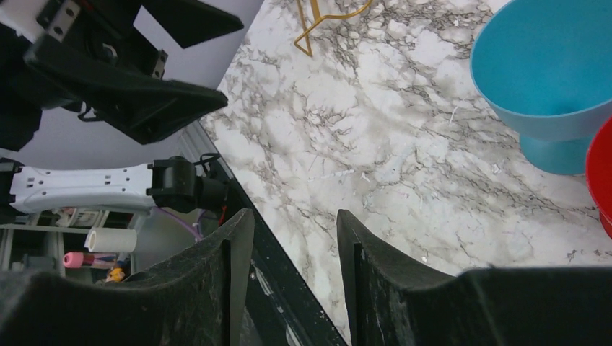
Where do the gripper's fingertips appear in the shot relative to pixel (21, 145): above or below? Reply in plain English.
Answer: The gripper's fingertips appear below pixel (21, 145) in the shot.
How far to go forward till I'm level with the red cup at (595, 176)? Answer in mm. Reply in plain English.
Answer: 14 mm.
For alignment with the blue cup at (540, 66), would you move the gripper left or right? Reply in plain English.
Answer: Right, I think.
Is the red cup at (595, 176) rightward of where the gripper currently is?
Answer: Yes.
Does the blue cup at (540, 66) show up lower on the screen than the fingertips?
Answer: No.
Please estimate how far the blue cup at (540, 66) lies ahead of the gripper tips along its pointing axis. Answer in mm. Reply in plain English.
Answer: The blue cup at (540, 66) is 124 mm ahead.
